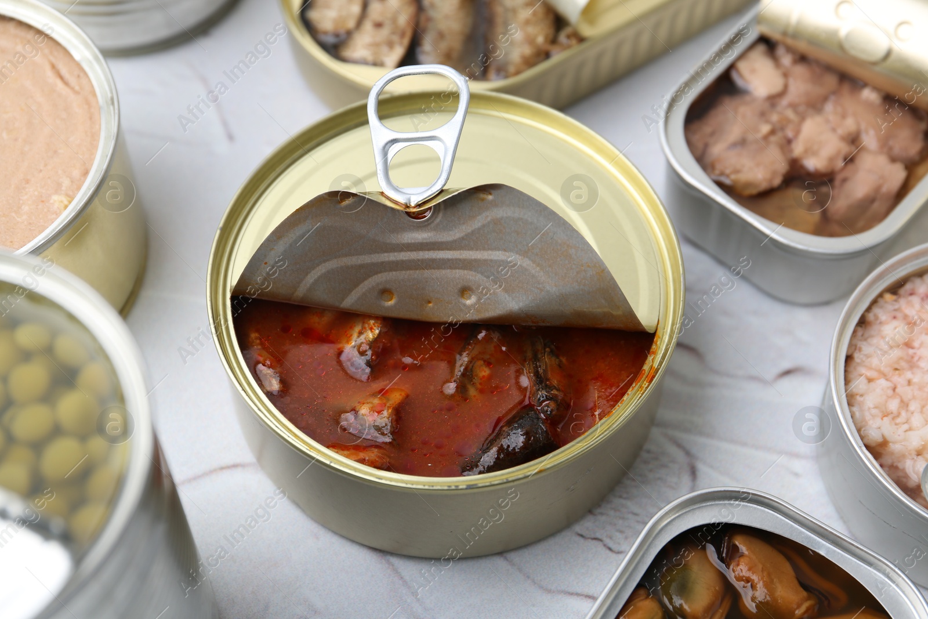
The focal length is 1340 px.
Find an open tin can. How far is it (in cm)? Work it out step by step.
Location: (366, 187)
Edge pixels: (445, 69), (448, 555)
Span in the image = √((448 − 445)² + (555 − 69)²) = 486 px
Physical span ≈ 10.3 cm
Distance from the camera = focal length × physical span / span in the image = 1340 × 10.3 / 486 = 28.4 cm
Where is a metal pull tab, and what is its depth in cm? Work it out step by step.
Location: (408, 138)
Edge pixels: (401, 203), (432, 64)
Span in the image = √((432 − 401)² + (203 − 64)²) = 142 px
Physical span ≈ 2.9 cm
Distance from the camera = focal length × physical span / span in the image = 1340 × 2.9 / 142 = 27.4 cm
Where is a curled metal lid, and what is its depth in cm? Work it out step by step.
Location: (438, 249)
Edge pixels: (276, 227), (611, 274)
Span in the image = √((611 − 276)² + (274 − 227)²) = 338 px
Physical span ≈ 7.1 cm
Distance from the camera = focal length × physical span / span in the image = 1340 × 7.1 / 338 = 28.1 cm
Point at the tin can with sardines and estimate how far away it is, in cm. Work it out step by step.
Location: (445, 317)
Edge pixels: (211, 314), (680, 325)
Span in the image = √((680 − 211)² + (325 − 314)²) = 469 px
Physical span ≈ 9.9 cm
Distance from the camera = focal length × physical span / span in the image = 1340 × 9.9 / 469 = 28.3 cm
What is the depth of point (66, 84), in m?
0.31
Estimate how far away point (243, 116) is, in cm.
35.5
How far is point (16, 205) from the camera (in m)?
0.29
